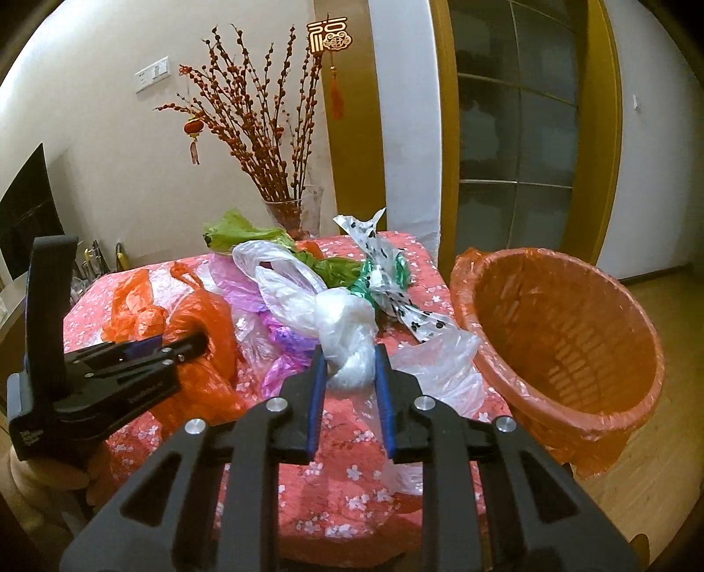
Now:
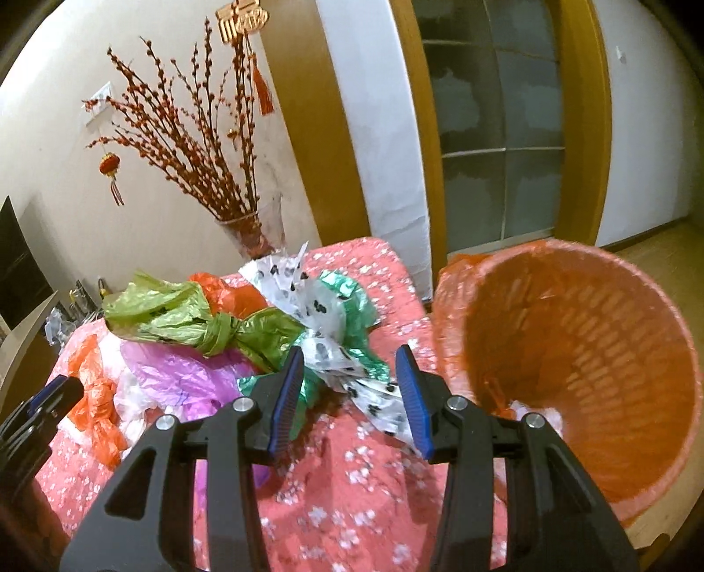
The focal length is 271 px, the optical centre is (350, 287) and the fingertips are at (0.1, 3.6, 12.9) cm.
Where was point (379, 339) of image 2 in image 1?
[412, 293]
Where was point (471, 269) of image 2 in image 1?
[480, 256]
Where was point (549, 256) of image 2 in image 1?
[539, 260]
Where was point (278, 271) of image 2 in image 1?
[355, 226]
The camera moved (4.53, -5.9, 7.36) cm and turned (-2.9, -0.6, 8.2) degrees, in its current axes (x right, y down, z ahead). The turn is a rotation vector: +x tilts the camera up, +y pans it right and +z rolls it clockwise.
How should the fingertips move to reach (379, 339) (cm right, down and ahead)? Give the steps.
In image 1: (412, 293)
Lens distortion: small
Without the rotation = (412, 293) rotated by (2.9, 0.6, -8.2) degrees = (414, 270)
Parallax in y = 270 - 339 = -69 px
Pixels from centre = 270 - 287 = -17 px
Depth = (focal length * move down - pixels from centre * move ahead) / parallax = (271 * (-5.9) - (-17) * 7.36) / (-69) = (-1598.9 - (-125.12)) / (-69) = -1473.78 / (-69) = 21.4 cm
Right of the camera = (x - centre x) * depth / focal length = (379 - 350) * 21.4 / 271 = 2.3 cm
Down from the camera = (y - centre y) * depth / focal length = (339 - 287) * 21.4 / 271 = 4.1 cm
Offset = (right, down, depth) - fingertips = (2.3, 4.1, 21.4) - (0.1, 3.6, 12.9) = (2.2, 0.5, 8.5) cm
Between the fingers? no
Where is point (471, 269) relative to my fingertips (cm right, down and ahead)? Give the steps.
In image 1: (480, 256)
Lens distortion: too large to triangulate
Depth by eye ~ 21.9 cm
Right of the camera ~ 10.6 cm
Down from the camera ~ -1.5 cm
Offset = (right, down, depth) - fingertips = (10.6, -1.5, 21.9) - (0.1, 3.6, 12.9) = (10.5, -5.1, 9.0) cm
Between the fingers? no
